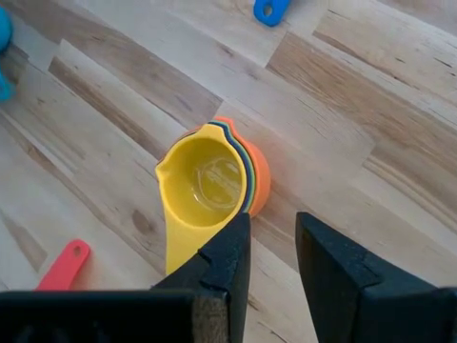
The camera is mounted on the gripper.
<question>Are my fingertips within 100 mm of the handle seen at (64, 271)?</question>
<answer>no</answer>
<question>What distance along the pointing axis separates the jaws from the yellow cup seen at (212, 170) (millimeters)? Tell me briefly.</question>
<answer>About 162 mm, forward only.</answer>
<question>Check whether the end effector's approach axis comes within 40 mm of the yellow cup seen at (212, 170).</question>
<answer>no</answer>
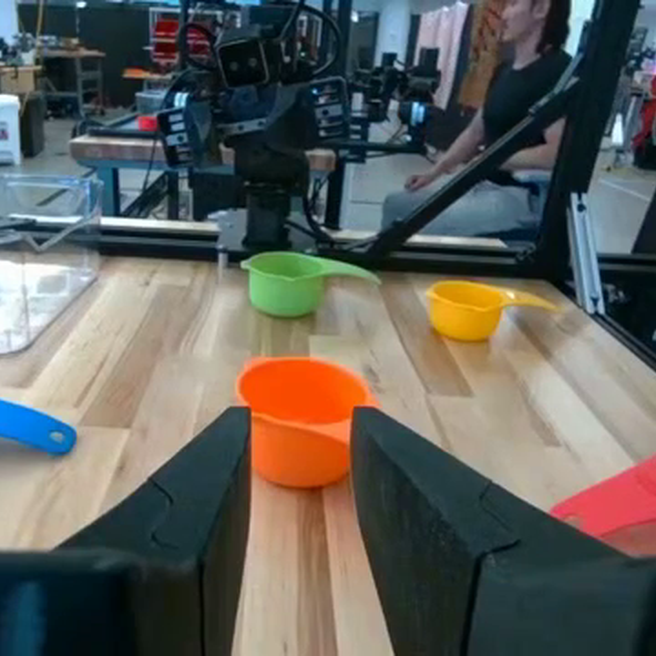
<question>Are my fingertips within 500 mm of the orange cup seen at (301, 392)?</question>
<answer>yes</answer>
